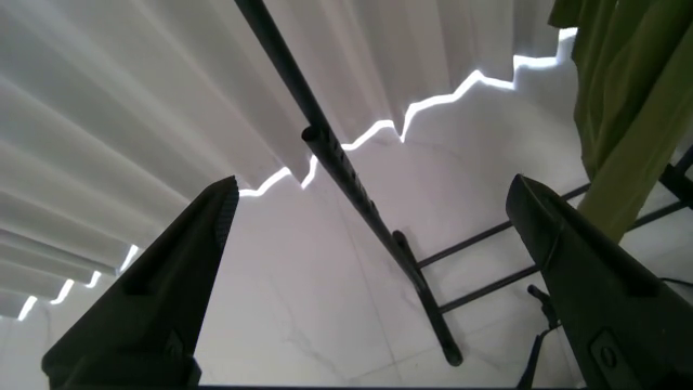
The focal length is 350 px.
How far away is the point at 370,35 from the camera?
1.047 m

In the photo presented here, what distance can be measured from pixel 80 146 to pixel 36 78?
0.231 metres

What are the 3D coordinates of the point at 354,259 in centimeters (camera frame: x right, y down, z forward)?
(3.5, 20.5, 115.9)

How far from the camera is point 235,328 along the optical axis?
1177mm

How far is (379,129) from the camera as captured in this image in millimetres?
1360

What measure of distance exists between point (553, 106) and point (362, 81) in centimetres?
65.7

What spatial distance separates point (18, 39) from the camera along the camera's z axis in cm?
79.9

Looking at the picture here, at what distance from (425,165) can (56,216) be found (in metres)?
1.302

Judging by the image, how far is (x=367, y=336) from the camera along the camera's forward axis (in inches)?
40.28

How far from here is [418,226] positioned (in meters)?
1.140

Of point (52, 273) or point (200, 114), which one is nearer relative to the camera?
point (200, 114)

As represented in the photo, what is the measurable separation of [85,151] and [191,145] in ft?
0.993

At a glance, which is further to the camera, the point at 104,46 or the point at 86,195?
the point at 86,195

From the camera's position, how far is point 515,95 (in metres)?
1.243

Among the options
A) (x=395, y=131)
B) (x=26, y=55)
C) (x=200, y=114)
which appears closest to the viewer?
(x=26, y=55)

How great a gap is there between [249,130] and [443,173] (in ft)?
2.231

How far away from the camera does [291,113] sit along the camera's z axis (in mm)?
1222

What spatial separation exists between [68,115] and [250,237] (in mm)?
675

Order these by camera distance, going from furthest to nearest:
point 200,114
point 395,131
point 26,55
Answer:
point 395,131, point 200,114, point 26,55

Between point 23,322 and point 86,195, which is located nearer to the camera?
point 86,195

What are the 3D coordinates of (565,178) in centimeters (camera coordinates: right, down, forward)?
(67.0, -5.8, 105.3)

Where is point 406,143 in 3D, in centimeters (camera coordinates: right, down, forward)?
(23.3, -20.0, 131.0)

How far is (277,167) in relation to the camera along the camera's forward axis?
4.567 feet
